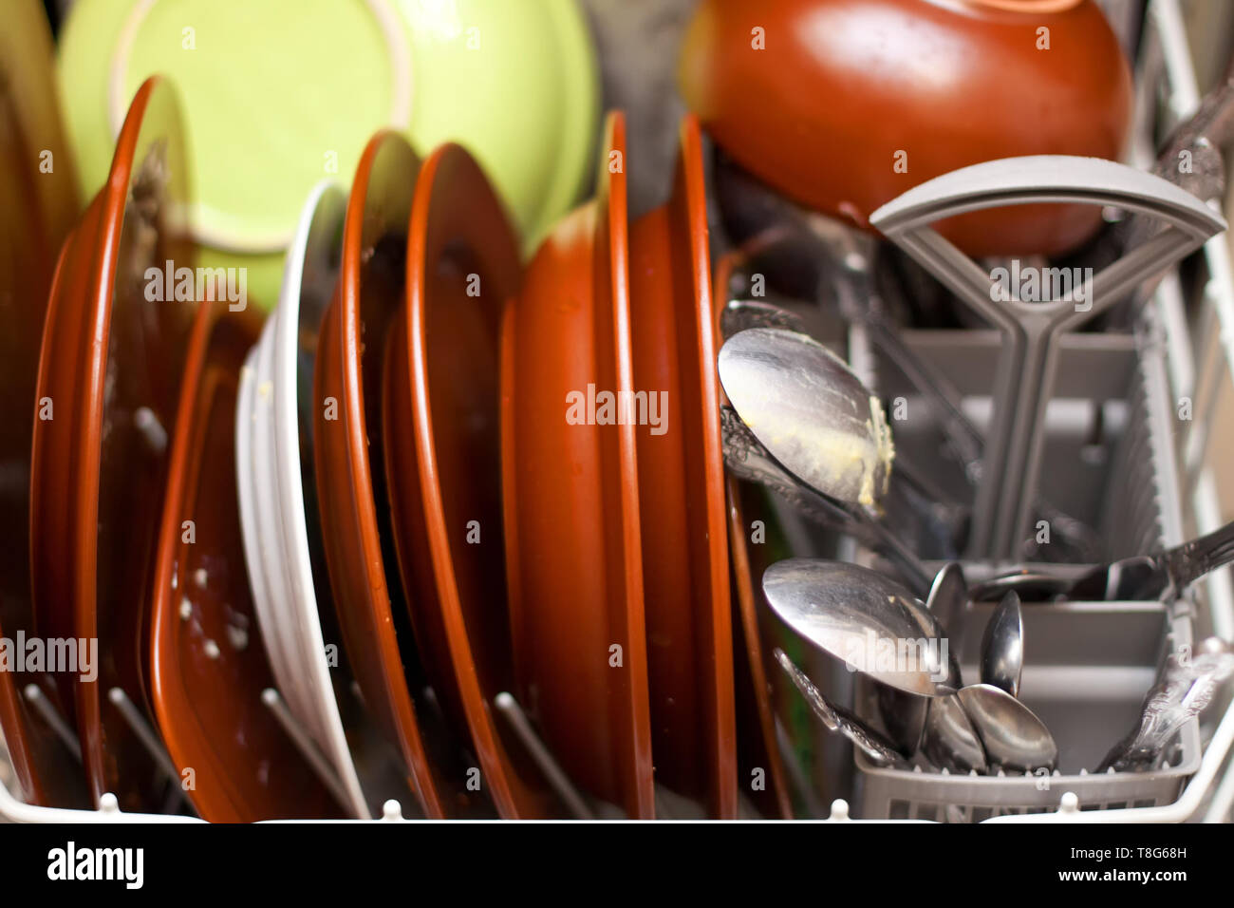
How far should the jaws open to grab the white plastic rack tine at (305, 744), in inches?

0.2 inches

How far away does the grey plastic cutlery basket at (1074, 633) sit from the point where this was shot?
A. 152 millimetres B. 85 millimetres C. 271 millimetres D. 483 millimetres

D. 483 millimetres

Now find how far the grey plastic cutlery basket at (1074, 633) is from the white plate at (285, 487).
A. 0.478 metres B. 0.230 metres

B. 0.230 metres

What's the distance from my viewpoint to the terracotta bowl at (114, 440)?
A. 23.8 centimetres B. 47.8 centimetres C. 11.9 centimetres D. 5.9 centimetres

B. 47.8 centimetres

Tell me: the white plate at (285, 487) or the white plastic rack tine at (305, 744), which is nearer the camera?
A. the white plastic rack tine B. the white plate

B. the white plate

